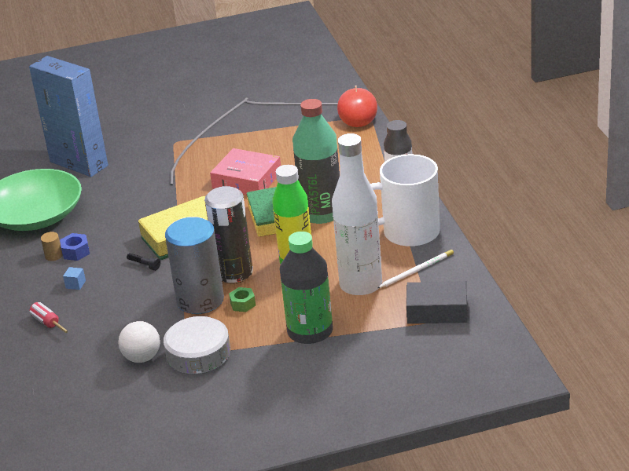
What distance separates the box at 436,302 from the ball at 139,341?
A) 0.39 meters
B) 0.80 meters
A)

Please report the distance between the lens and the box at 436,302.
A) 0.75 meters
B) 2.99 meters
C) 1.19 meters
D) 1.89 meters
D)

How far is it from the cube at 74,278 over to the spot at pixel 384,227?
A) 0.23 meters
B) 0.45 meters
B)

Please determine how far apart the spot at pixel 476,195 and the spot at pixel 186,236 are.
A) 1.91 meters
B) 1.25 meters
A)

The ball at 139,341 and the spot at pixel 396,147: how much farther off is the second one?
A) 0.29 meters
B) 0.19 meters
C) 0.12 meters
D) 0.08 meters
A)

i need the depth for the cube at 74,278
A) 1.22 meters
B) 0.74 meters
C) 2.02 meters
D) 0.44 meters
C)

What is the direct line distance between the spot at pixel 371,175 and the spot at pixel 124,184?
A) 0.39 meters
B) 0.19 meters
A)

